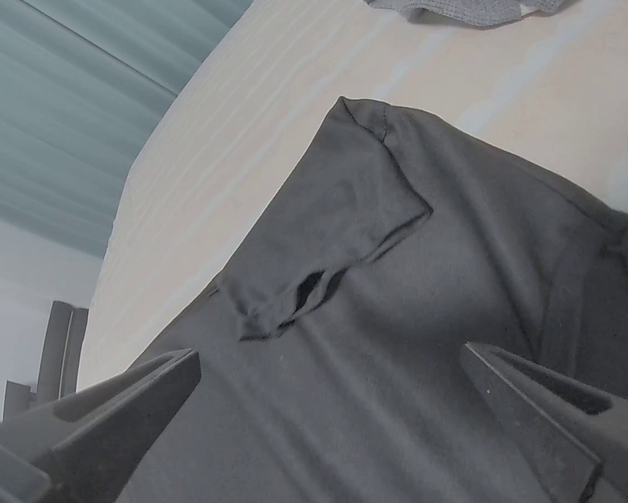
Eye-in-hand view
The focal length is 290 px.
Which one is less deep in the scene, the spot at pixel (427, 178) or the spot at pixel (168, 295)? The spot at pixel (427, 178).
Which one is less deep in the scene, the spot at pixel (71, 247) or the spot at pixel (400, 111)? The spot at pixel (400, 111).
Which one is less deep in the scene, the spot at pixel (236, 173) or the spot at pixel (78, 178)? The spot at pixel (236, 173).
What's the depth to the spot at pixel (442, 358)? 4 inches.
